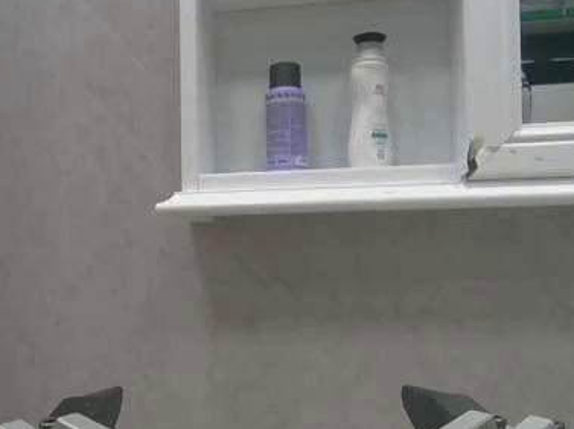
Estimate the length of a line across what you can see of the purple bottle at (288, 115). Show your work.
True span: about 4.0 cm
Edges: (267, 116), (305, 115)
Span in pixels = sqrt((305 - 267)^2 + (116 - 115)^2) = 38 px
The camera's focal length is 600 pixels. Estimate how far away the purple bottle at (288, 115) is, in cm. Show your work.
Distance = focal length * true span / span in pixels = 600 * 4.0 / 38 = 63.2 cm
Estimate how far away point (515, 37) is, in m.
0.53
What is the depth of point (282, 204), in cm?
57.5
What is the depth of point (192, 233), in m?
0.71
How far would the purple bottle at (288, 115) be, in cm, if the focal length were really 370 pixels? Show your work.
Distance = focal length * true span / span in pixels = 370 * 4.0 / 38 = 38.9 cm
